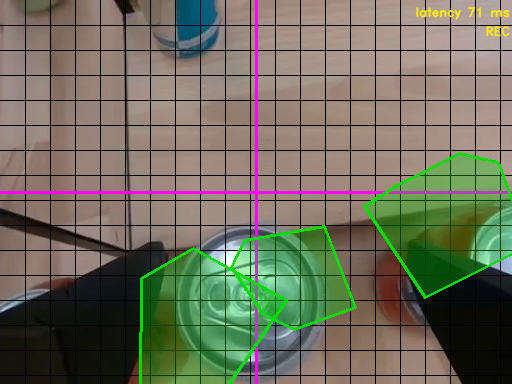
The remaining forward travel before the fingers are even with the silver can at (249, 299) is 0.5 inches.
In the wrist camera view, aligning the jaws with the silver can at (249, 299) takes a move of 0.5 inches left and 1.0 inches down.
